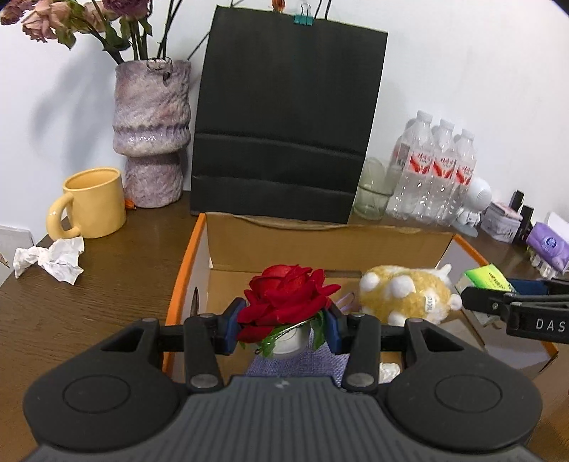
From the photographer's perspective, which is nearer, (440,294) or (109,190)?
(440,294)

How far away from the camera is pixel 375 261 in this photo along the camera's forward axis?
31.9cm

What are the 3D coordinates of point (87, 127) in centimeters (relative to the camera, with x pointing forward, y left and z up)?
(41.2, 41.3, 23.4)

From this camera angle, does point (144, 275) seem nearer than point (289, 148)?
Yes

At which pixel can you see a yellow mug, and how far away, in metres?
[91, 204], 0.284 metres

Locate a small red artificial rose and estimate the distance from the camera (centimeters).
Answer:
[285, 297], 13.1 centimeters

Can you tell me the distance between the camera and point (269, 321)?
12.4 cm

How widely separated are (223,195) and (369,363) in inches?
14.17

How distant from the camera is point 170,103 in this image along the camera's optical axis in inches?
12.94

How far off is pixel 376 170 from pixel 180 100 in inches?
14.58

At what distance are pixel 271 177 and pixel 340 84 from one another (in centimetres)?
17.3

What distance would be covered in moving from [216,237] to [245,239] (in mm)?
31

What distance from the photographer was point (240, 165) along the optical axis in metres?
0.376

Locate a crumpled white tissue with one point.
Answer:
(53, 261)

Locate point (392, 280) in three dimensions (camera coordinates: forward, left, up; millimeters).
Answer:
(202, -89, -35)

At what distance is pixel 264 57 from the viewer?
1.002 ft

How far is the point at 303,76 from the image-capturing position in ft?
1.052

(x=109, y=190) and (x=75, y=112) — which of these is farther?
(x=75, y=112)

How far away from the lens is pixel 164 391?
2.01 inches

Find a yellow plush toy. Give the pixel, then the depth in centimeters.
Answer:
(402, 295), 19.1 centimeters

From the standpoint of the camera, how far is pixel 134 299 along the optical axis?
9.38 inches
